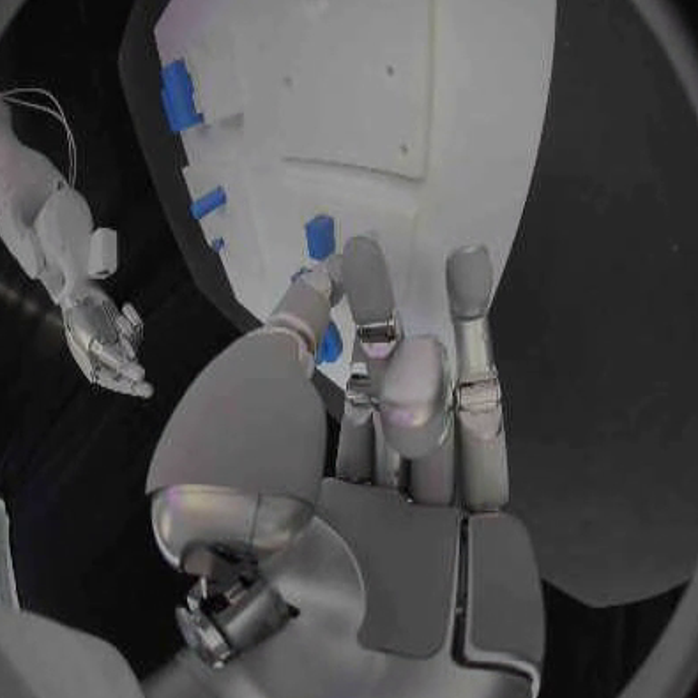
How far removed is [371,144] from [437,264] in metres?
0.064

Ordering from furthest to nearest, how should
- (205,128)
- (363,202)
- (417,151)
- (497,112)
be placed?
(205,128), (363,202), (417,151), (497,112)

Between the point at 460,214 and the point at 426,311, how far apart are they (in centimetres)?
5.9

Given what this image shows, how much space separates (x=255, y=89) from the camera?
4.88 inches

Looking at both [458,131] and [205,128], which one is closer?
[458,131]

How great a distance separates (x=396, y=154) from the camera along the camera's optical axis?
102 mm

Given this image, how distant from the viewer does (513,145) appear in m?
0.072

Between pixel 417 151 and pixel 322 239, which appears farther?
pixel 322 239

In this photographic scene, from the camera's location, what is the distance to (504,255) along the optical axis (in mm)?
102

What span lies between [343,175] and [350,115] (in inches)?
1.27

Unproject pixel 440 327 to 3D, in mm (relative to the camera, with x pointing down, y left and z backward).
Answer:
(-11, -62, -155)

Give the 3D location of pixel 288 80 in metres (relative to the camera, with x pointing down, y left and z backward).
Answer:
(-0.128, 0.033, -0.105)

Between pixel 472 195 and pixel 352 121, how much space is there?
0.067 m

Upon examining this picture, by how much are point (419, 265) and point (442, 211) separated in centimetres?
3.3

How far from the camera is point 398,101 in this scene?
0.085 m

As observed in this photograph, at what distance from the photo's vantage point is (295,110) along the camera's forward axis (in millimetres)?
116

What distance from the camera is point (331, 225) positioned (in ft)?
0.500

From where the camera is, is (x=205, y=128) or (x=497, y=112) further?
(x=205, y=128)

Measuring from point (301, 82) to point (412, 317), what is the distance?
0.140 meters

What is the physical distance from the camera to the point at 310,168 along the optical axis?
0.466ft

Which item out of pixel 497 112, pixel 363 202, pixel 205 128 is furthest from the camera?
pixel 205 128

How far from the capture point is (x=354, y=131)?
0.106 metres

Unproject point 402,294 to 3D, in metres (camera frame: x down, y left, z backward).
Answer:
(-0.029, -0.036, -0.158)
